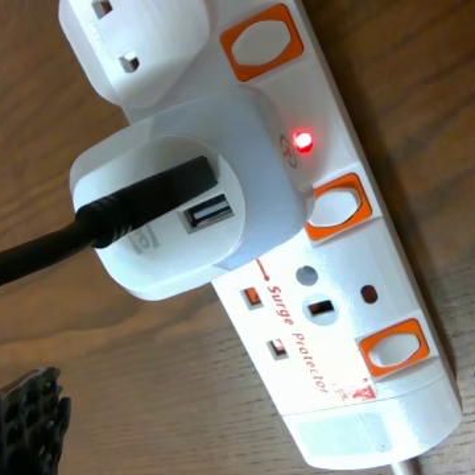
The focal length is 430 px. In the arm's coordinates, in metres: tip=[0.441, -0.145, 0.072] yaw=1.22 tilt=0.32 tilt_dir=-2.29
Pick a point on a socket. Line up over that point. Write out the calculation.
Socket: pixel (339, 304)
Spot straight below the gripper: (306, 288)
Gap right in the image: about 0.012 m
Gap up in the image: about -0.004 m
Image right, in the arm's axes = (cos(yaw), sin(yaw)) = (cos(1.22), sin(1.22)) = (0.344, 0.939)
Image up, in the arm's axes = (-sin(yaw), cos(yaw)) = (-0.939, 0.344)
Move = gap right * image right + gap up * image up = 0.012 * (0.344, 0.939) + (-0.004) * (-0.939, 0.344) = (0.008, 0.010) m
Target = tip + move = (0.441, -0.145) + (0.008, 0.010) = (0.449, -0.135) m
Distance to move = sqrt(0.008^2 + 0.010^2) = 0.013 m
Lined up already (within 0.02 m)? 0.013 < 0.02, so yes
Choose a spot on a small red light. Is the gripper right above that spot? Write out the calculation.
Small red light: pixel (302, 137)
Spot straight below the gripper: (306, 288)
Gap right in the image: about -0.002 m
Gap up in the image: about 0.050 m
Image right, in the arm's axes = (cos(yaw), sin(yaw)) = (cos(1.22), sin(1.22)) = (0.344, 0.939)
Image up, in the arm's axes = (-sin(yaw), cos(yaw)) = (-0.939, 0.344)
Move = gap right * image right + gap up * image up = -0.002 * (0.344, 0.939) + 0.050 * (-0.939, 0.344) = (-0.048, 0.015) m
Target = tip + move = (0.441, -0.145) + (-0.048, 0.015) = (0.393, -0.130) m
Distance to move = sqrt((-0.048)^2 + 0.015^2) = 0.050 m
Lined up (within 0.02 m)? 0.050 >= 0.02, so no
